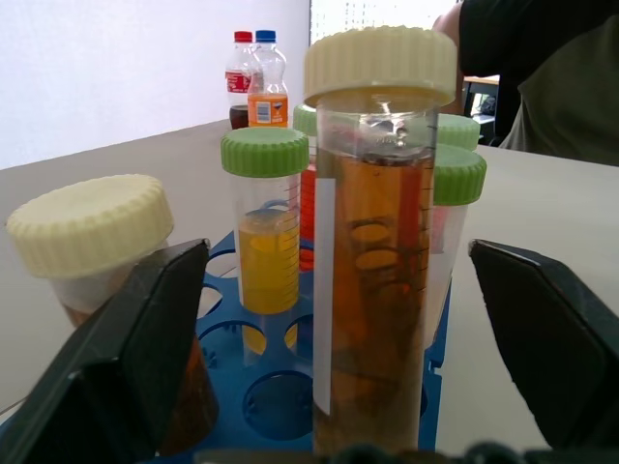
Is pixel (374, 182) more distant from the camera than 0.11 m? no
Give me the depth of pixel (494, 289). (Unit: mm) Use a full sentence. The range from the camera to pixel (494, 289) is 90 mm.
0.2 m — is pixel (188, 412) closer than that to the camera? yes
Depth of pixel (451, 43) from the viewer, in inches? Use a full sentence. From where the picture was taken, pixel (451, 43) is about 3.1 in away.
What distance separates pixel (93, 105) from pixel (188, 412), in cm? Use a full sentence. Between pixel (93, 105) and pixel (188, 412), the distance is 85.0 cm.
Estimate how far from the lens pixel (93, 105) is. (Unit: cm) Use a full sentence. Pixel (93, 105) appears at a camera distance of 77.9 cm.
